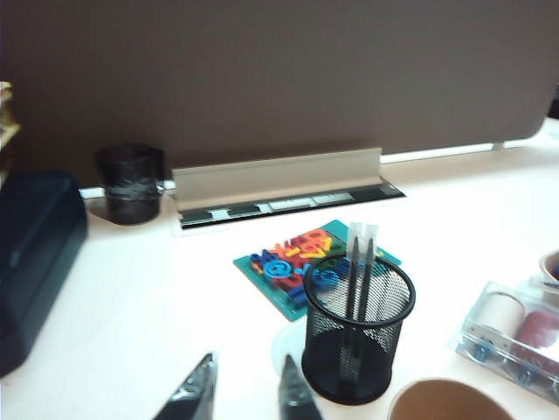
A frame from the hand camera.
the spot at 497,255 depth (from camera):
52.9 cm
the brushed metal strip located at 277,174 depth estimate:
67.6 cm
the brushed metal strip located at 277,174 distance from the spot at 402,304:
38.7 cm
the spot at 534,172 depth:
77.1 cm
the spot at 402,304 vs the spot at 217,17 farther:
The spot at 217,17
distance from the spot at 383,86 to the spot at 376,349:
51.2 cm
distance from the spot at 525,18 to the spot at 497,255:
47.1 cm
